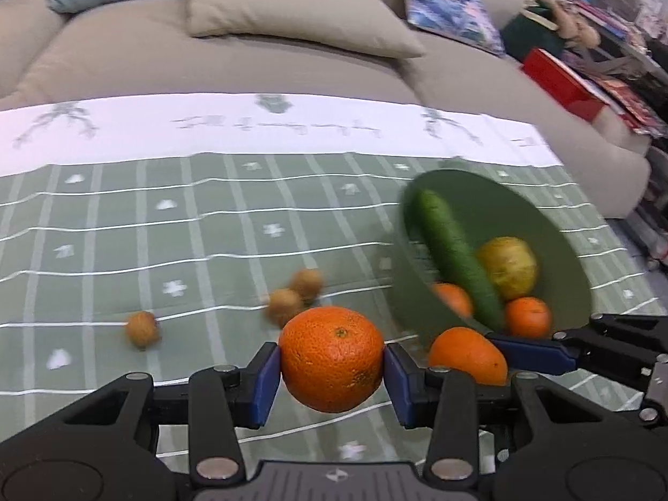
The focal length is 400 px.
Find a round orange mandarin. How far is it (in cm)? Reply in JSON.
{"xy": [331, 358], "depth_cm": 13.8}
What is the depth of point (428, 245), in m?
0.34
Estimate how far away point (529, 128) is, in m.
0.72
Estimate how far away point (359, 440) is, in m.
0.25
